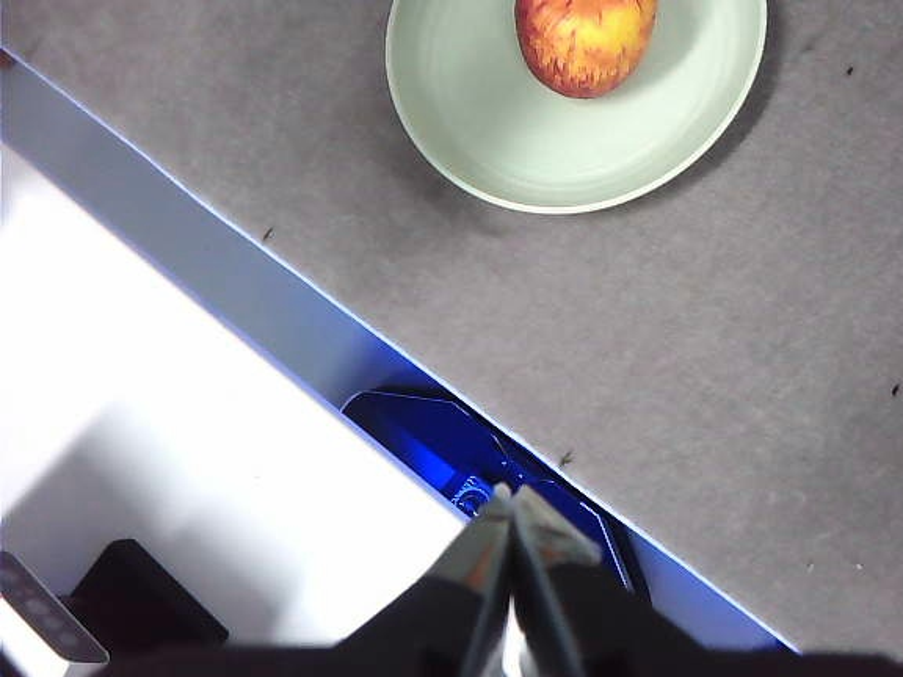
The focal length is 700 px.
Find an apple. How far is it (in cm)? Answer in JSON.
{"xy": [587, 41], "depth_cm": 33.0}
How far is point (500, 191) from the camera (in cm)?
38.3
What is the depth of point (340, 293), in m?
0.404
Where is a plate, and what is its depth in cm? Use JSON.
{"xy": [533, 141], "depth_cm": 39.3}
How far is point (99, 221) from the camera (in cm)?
44.0
